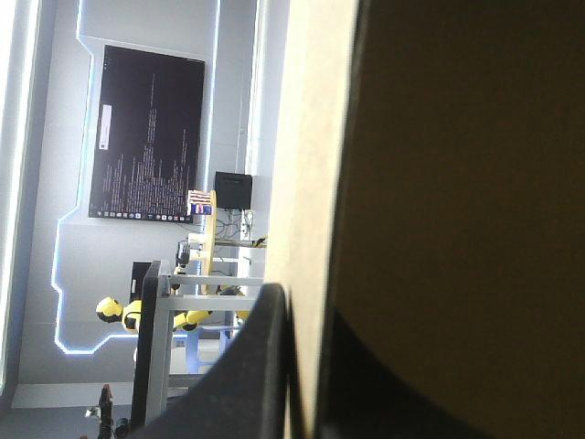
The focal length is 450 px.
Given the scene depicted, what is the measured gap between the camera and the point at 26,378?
5.326 meters

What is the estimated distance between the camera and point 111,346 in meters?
5.525

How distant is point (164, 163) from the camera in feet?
18.552

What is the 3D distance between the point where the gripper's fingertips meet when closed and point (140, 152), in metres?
5.800

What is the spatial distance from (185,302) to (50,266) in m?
4.241

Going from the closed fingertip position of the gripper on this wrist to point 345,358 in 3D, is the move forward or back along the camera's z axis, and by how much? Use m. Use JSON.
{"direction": "back", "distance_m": 0.040}

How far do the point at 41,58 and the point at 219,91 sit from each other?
205.9 centimetres

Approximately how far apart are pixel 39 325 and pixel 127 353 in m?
1.057

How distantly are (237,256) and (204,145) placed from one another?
1.511 m

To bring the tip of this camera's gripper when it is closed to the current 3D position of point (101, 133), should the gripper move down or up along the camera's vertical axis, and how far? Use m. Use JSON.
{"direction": "up", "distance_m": 0.807}

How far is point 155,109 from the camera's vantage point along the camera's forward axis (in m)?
5.649

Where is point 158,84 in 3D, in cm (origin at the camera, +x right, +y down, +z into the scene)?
(-162.5, -140.5, 566.1)

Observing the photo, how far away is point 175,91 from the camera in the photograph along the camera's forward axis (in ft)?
18.725

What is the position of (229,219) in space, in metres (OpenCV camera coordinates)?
(-0.769, 0.297, 5.870)

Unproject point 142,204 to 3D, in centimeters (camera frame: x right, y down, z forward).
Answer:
(-180.7, 8.9, 557.8)

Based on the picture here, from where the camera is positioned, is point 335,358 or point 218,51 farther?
point 218,51

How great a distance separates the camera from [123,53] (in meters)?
5.579

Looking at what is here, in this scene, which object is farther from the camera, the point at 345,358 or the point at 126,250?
the point at 126,250

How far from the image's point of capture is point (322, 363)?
0.249 ft

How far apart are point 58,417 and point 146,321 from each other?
443.1 cm

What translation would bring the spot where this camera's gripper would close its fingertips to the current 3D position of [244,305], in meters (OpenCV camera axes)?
(-0.190, 0.429, 1.795)

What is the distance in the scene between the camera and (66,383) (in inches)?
213.74

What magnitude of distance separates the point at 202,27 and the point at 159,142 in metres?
1.572

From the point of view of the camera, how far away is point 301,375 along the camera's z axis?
87mm
